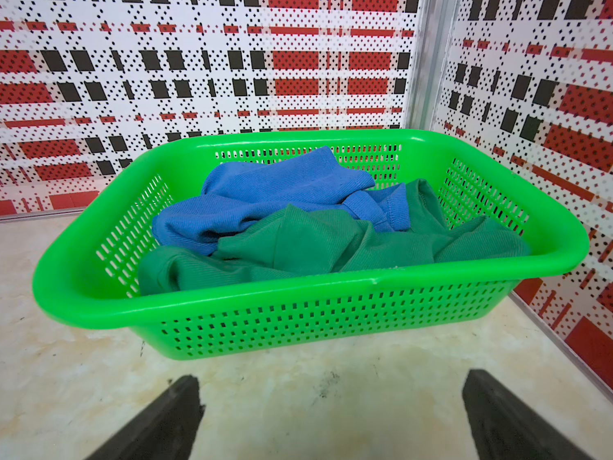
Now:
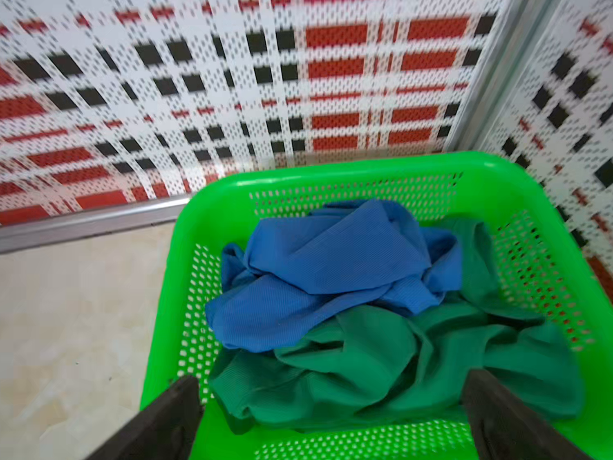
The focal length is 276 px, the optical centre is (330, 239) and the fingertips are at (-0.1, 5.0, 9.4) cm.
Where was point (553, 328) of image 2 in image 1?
[493, 222]
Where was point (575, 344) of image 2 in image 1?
[516, 229]
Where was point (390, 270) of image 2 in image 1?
[336, 185]
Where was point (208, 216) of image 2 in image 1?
[171, 162]
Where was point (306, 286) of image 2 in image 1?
[255, 196]
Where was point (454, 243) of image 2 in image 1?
[399, 185]
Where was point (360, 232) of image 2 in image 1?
[309, 164]
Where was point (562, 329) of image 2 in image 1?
[504, 224]
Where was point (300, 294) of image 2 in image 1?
[248, 202]
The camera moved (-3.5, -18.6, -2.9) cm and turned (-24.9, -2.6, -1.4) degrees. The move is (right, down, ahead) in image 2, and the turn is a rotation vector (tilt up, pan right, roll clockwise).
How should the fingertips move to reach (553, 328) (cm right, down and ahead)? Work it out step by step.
Same point in image 1: (493, 222)
Lens distortion: small
With the camera's turn undone = (493, 222) rotated by (24.9, 2.6, 1.4) degrees = (536, 92)
Shift in y = 92 - 328 = -236 px
Pixels from centre = 92 - 239 = -147 px
Depth = (focal length × move down - pixels from centre × move ahead) / shift = (276 × (-18.6) - (-147) × (-2.9)) / (-236) = (-5133.6 - 426.3) / (-236) = -5559.9 / (-236) = 23.6 cm
Right of the camera ≈ 19.1 cm
Down from the camera ≈ 7.2 cm
From the fingertips = (right, down, depth) - fingertips = (19.1, 7.2, 23.6) - (-0.1, 5.0, 9.4) = (19.2, 2.2, 14.2) cm
Between the fingers? no
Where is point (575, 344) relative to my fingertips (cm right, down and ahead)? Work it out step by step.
Same point in image 1: (516, 229)
Lens distortion: small
With the camera's turn undone = (516, 229) rotated by (24.9, 2.6, 1.4) degrees = (561, 102)
Shift in y = 102 - 344 = -242 px
Pixels from centre = 102 - 239 = -137 px
Depth = (focal length × move down - pixels from centre × move ahead) / shift = (276 × (-18.6) - (-137) × (-2.9)) / (-242) = (-5133.6 - 397.3) / (-242) = -5530.9 / (-242) = 22.9 cm
Right of the camera ≈ 20.4 cm
Down from the camera ≈ 8.2 cm
From the fingertips = (right, down, depth) - fingertips = (20.4, 8.2, 22.9) - (-0.1, 5.0, 9.4) = (20.5, 3.2, 13.5) cm
Between the fingers? no
